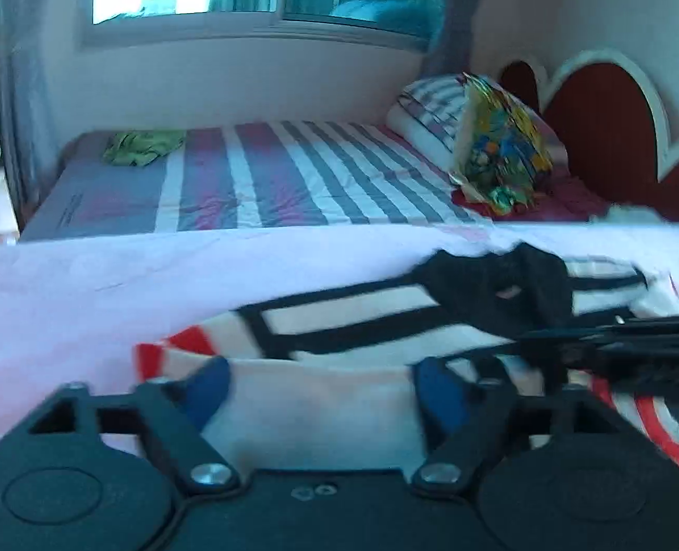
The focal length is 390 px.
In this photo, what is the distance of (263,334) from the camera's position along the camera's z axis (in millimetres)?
190

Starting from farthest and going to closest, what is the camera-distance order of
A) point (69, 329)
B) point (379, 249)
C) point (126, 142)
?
point (126, 142)
point (379, 249)
point (69, 329)

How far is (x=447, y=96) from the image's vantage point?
132.0 cm

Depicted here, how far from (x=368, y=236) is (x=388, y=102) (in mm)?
1547

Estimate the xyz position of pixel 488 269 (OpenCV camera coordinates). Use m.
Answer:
(0.108, -0.004, 0.267)

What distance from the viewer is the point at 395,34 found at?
4.900 feet

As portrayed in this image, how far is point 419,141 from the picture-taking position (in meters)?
1.397

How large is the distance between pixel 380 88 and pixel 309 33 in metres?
0.406

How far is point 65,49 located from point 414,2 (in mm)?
1566

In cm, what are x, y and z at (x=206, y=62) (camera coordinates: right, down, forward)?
(-50.7, -81.7, 126.1)

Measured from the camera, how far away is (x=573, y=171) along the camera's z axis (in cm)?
137.9

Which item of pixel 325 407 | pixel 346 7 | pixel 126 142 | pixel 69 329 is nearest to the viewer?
pixel 325 407

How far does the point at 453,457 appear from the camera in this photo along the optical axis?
67 mm

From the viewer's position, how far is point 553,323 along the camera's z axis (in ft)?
0.762

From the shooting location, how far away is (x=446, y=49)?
1.542 m

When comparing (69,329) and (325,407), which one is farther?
(69,329)

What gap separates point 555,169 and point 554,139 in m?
0.115

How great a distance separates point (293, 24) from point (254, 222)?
1049 mm

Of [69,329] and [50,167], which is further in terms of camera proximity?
[50,167]

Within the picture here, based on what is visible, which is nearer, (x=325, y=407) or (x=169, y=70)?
(x=325, y=407)

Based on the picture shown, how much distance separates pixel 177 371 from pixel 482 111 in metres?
1.341

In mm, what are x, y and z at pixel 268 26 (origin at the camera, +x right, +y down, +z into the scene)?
(-276, -996, 1297)

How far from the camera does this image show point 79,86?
108.3 centimetres
